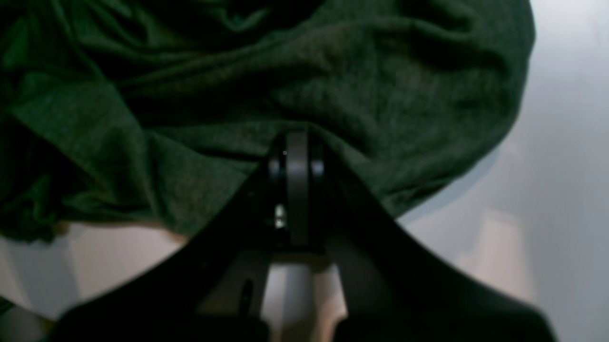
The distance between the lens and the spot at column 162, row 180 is 116 millimetres.
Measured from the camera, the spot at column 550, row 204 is 103 millimetres away.
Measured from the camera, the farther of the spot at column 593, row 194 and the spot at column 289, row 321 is the spot at column 289, row 321.
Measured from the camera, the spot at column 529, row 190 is 105 millimetres away.
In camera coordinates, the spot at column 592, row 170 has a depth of 98 millimetres.
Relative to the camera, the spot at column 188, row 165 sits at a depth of 116 millimetres.
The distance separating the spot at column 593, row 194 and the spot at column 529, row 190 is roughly 21 millimetres.
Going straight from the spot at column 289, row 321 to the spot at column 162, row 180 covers 93 millimetres.
